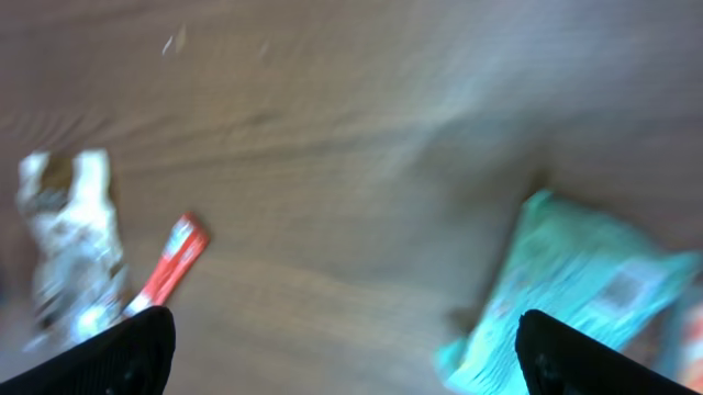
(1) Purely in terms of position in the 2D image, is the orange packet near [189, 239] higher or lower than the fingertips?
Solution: Higher.
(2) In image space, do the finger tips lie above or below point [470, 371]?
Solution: Above.
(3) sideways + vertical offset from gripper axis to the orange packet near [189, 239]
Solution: Left 14.2 cm, then down 9.5 cm.
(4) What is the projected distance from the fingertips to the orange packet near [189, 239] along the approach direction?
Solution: Roughly 19.8 cm.
